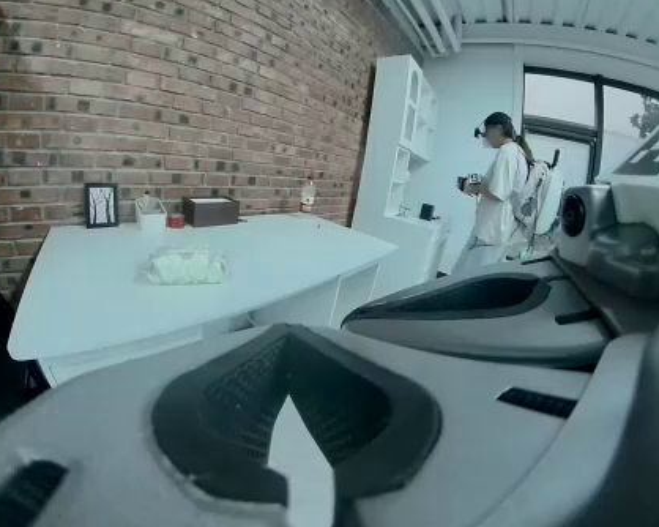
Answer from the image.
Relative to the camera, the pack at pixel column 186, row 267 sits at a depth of 44.6 centimeters.
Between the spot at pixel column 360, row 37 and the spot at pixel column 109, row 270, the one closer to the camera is the spot at pixel column 109, row 270.
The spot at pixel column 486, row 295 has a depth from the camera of 10.7 centimeters.
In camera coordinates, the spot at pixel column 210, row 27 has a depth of 54.5 centimeters.
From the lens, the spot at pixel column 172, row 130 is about 64.5 centimeters away.
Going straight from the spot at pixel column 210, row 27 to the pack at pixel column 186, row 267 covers 91.6 centimeters.
